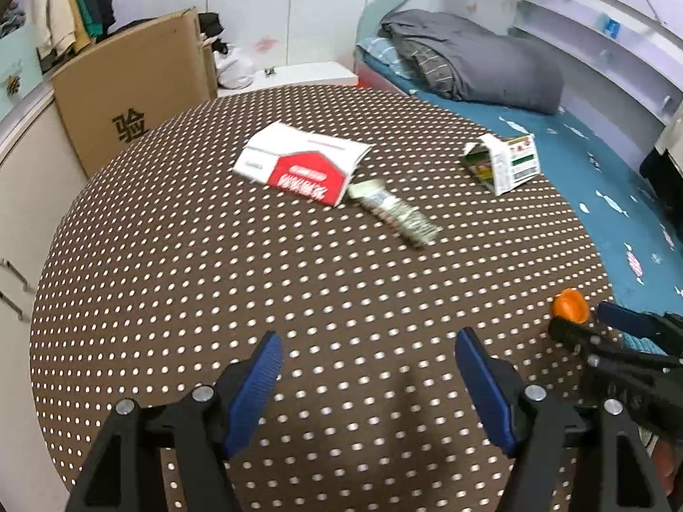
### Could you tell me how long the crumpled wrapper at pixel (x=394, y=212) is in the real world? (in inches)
about 2.9 inches

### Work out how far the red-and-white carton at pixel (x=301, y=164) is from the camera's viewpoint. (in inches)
about 8.9 inches

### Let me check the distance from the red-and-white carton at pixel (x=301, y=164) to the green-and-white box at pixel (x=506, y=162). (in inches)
about 7.5 inches

